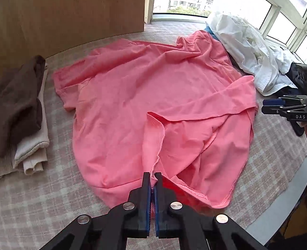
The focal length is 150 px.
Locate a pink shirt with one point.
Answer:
[155, 95]

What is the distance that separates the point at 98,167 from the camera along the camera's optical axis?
21.0cm

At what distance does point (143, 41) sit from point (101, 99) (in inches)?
8.85

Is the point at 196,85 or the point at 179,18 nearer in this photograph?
the point at 196,85

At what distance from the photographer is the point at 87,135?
0.781 feet

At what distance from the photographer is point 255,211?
0.629ft

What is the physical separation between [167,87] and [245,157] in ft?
0.703

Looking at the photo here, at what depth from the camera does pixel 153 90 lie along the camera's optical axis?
0.980 ft

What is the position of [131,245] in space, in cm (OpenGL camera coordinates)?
(-3.4, -17.9, -16.3)

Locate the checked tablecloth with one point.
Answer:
(23,202)

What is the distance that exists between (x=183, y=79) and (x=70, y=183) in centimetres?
31.3

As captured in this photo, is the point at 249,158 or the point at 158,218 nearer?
the point at 158,218

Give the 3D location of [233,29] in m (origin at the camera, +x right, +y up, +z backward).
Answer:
(0.247, 0.308, -0.336)

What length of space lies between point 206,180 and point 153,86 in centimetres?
21.2

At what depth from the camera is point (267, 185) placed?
0.217 meters

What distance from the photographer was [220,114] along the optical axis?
268mm

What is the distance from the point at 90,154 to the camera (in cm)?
21.9

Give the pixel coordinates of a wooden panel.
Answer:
[59, 11]

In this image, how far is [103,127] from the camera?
249mm

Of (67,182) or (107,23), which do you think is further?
(107,23)
